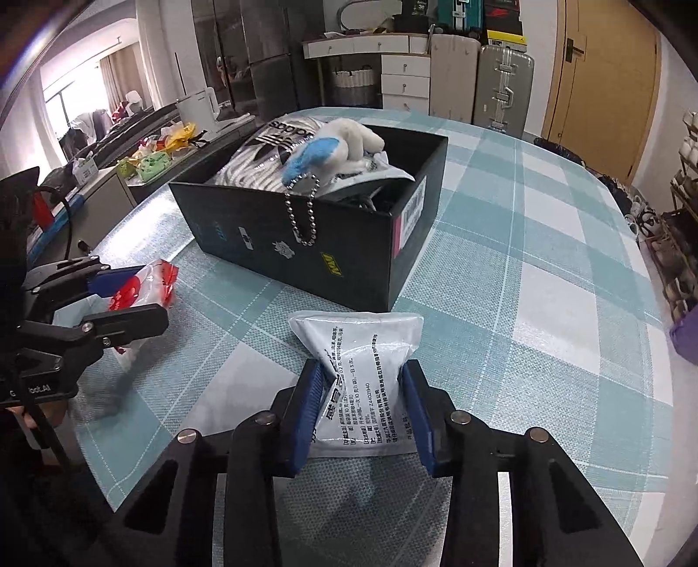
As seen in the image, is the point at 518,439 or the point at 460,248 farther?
the point at 460,248

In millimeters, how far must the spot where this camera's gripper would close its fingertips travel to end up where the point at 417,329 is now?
36

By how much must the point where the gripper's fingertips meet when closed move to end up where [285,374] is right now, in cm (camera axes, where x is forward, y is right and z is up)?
(0.8, -4.2, -0.2)

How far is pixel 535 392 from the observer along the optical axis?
123 millimetres

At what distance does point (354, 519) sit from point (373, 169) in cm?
17.9

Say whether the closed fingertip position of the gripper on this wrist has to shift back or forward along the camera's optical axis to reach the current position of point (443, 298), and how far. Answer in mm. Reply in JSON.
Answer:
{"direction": "forward", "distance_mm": 35}

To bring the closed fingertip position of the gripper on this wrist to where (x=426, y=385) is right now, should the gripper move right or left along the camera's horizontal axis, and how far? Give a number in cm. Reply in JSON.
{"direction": "right", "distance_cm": 2.4}

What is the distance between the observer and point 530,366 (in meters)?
0.133

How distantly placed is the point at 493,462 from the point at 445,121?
548mm

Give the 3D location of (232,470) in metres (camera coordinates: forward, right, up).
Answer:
(0.053, -0.033, -0.043)

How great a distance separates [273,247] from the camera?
0.487 feet

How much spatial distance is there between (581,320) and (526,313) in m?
0.052

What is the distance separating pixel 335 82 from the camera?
4.923 feet

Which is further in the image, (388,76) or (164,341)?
(388,76)

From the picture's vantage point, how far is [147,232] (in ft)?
0.790

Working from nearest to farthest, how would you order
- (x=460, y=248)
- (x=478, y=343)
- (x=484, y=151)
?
(x=478, y=343)
(x=460, y=248)
(x=484, y=151)

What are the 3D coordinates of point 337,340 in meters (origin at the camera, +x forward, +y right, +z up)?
(0.124, -0.011, -0.018)

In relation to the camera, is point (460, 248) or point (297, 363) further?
point (460, 248)

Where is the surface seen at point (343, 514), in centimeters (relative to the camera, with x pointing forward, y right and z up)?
(9.4, -0.8, -9.7)

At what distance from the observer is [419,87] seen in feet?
4.312

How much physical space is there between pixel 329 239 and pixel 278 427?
0.085 meters

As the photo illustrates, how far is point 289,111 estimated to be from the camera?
5.908 feet

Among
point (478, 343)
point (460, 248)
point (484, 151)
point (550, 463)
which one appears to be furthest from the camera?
point (484, 151)

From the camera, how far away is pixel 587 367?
126 mm

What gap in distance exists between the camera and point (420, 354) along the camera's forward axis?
0.467ft

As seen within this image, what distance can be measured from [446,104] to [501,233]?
5.673 ft

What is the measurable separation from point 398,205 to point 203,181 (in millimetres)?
171
